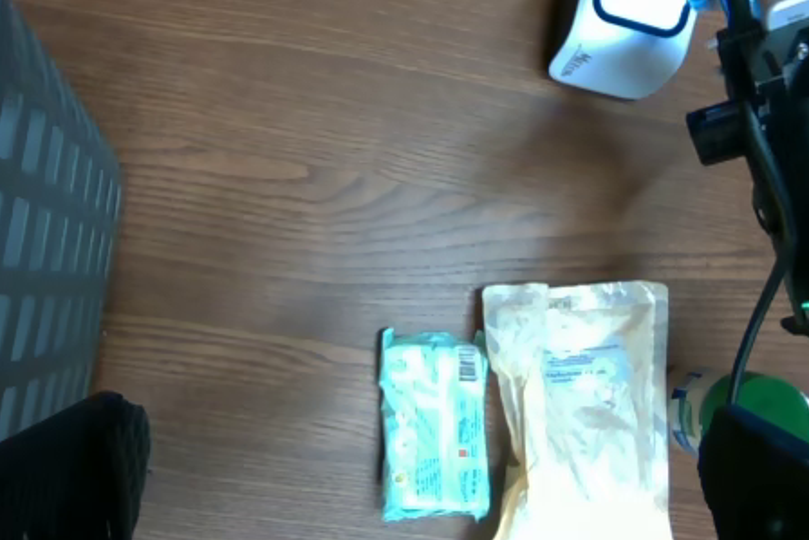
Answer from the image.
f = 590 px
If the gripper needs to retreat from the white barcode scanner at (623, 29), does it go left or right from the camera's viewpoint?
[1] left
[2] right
[1] left
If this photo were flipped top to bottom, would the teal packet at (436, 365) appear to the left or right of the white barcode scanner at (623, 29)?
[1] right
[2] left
[2] left
